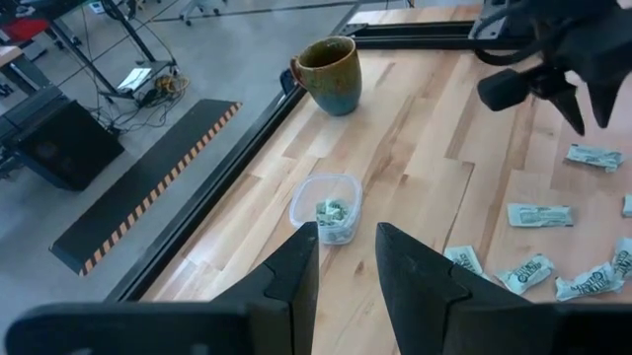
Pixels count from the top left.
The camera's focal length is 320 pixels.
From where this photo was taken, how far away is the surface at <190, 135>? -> around 2.36 meters
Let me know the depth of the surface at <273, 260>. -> around 0.08 meters
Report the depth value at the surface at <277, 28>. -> around 3.24 meters
